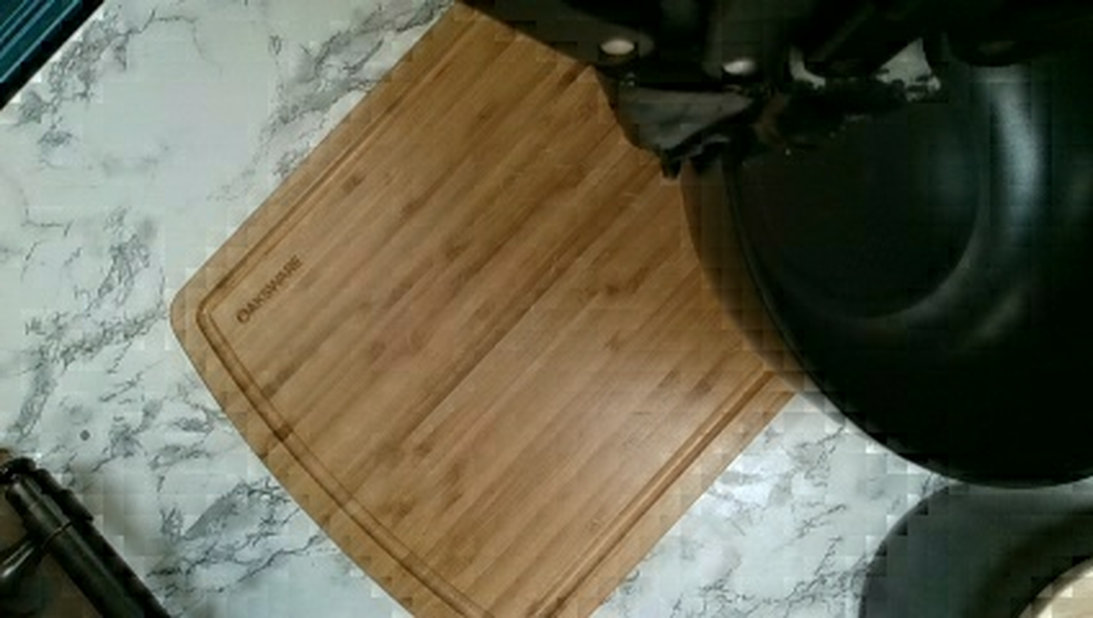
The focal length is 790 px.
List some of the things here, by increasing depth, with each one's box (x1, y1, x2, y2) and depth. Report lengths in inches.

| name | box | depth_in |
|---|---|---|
| black plastic object | [0, 458, 168, 618] | 15.9 |
| bamboo cutting board | [173, 5, 789, 618] | 17.6 |

